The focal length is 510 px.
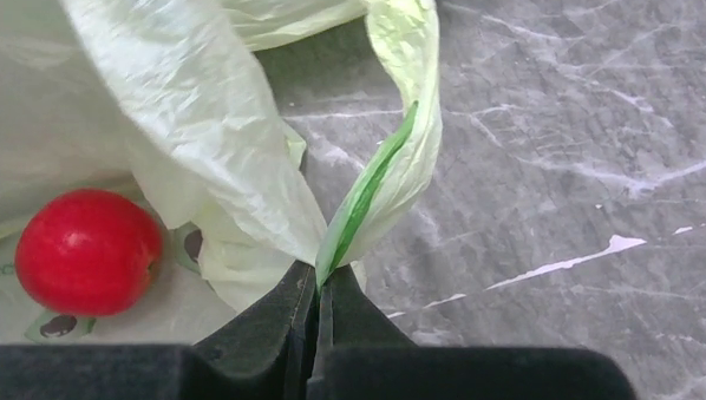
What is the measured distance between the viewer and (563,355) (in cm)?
3.4

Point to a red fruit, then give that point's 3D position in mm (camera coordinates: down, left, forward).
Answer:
[87, 251], at (28, 141, 269)

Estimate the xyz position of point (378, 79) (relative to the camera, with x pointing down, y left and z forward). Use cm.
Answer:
(-8.3, -1.7, 35.3)

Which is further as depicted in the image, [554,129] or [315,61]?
[315,61]

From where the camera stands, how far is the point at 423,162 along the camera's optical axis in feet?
0.381

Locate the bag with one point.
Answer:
(129, 70)

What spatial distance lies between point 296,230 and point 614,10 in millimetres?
318

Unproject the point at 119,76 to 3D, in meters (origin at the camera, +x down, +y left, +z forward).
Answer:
(-0.032, 0.061, 0.132)

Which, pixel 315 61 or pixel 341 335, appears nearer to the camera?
pixel 341 335

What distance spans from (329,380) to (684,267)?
1.141ft

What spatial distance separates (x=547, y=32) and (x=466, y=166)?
0.355 ft

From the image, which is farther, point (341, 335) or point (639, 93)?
point (639, 93)

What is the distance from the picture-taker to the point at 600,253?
1.050 ft

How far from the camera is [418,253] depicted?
1.085ft

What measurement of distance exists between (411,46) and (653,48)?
0.287 m

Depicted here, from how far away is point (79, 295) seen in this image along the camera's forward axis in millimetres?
271

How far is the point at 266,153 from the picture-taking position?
5.43 inches

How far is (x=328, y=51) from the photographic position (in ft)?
1.179

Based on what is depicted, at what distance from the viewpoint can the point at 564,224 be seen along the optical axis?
1.065 ft
